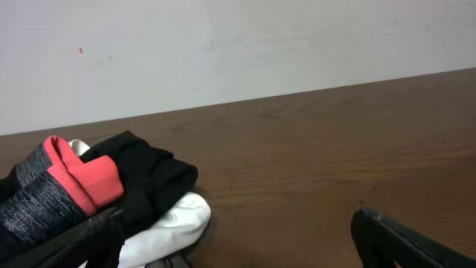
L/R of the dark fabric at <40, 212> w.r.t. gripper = left
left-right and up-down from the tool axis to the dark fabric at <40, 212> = left 0.139m, then down 0.051m
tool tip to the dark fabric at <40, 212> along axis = 0.055m
